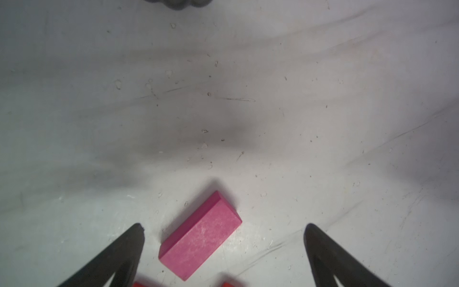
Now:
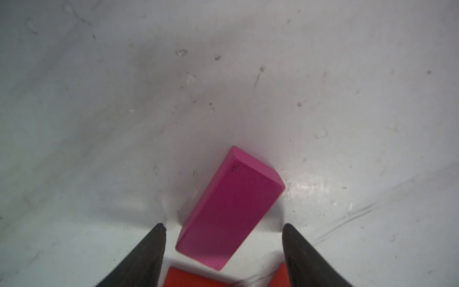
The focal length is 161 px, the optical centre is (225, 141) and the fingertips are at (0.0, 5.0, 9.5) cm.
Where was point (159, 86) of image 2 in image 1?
[184, 144]
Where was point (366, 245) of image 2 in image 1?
[276, 271]
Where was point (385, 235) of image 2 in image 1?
[286, 265]
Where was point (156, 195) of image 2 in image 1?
[152, 213]
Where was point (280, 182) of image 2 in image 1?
[239, 218]
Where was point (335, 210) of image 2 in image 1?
[263, 243]
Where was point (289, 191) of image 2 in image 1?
[241, 226]
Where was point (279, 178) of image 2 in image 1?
[238, 216]
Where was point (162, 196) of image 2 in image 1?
[156, 216]
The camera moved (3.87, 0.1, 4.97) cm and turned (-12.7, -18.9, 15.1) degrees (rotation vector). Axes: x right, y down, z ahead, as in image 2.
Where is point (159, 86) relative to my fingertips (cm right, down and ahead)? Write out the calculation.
Match in image 1: (184, 144)
Lens distortion: small
Without the rotation = (184, 144) rotated by (12.7, 18.9, -15.1) degrees = (235, 112)
Disparity in x = 235 - 159 = 76 px
Pixels from centre = 235 - 225 = 10 px
Depth = (focal length * move right - pixels from centre * move ahead) / disparity = (161 * 3.87 - 10 * 4.97) / 76 = (623.07 - 49.7) / 76 = 573.37 / 76 = 7.5 cm
Right of the camera ~ -3.1 cm
Down from the camera ~ -2.4 cm
Offset = (right, down, depth) - fingertips = (-3.1, -2.4, 7.5) - (0.0, 5.0, 9.5) = (-3.1, -7.4, -2.0) cm
If I closed now, would that point be between the fingertips? no
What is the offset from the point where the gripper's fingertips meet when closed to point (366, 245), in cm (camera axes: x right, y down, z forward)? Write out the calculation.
Match in image 1: (276, 271)
Lens distortion: small, but non-square pixels can throw off triangulation
Depth ~ 10.1 cm
Right of the camera ~ 8.8 cm
Down from the camera ~ 6.1 cm
Offset = (right, down, depth) - fingertips = (8.8, 6.1, 10.1) - (0.0, 5.0, 9.5) = (8.8, 1.1, 0.6) cm
If I closed now, would that point be between the fingertips? no
